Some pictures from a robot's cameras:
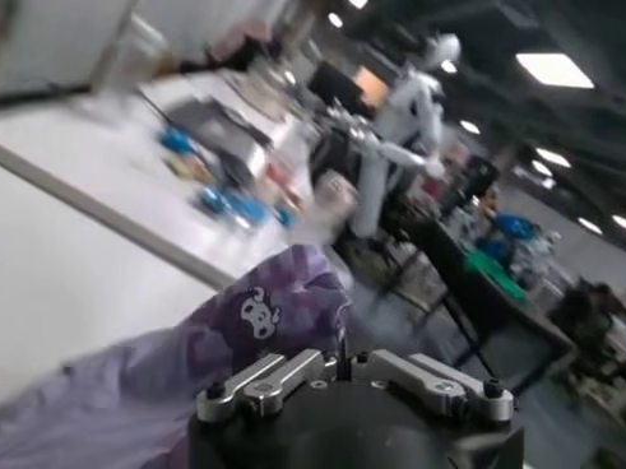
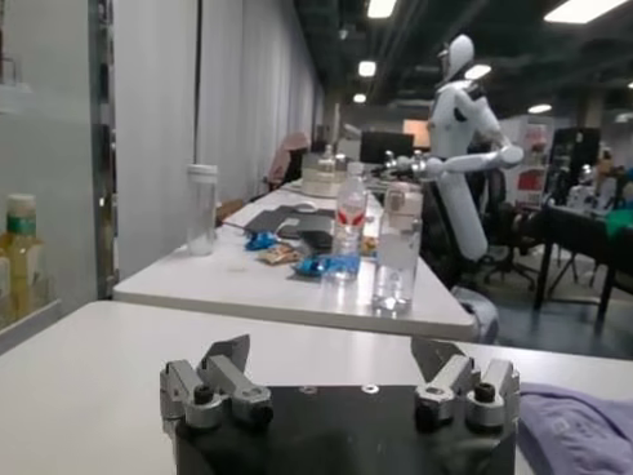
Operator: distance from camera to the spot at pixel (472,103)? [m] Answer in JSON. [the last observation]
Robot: {"result_m": 1.95}
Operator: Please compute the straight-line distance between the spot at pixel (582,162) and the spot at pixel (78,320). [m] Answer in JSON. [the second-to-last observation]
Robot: {"result_m": 6.34}
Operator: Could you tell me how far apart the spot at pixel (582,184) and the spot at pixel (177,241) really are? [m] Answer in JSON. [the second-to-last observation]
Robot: {"result_m": 6.12}
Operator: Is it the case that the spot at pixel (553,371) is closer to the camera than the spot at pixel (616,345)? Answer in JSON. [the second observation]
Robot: {"result": true}
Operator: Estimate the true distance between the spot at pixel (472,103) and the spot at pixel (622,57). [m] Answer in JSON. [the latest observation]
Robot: {"result_m": 5.13}
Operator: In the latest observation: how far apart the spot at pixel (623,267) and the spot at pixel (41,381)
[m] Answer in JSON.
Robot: {"result_m": 2.51}
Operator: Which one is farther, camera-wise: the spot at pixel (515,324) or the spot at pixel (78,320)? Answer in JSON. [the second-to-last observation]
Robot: {"result": "spot at pixel (515,324)"}
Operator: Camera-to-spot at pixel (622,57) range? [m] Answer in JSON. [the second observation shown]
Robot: {"result_m": 5.53}
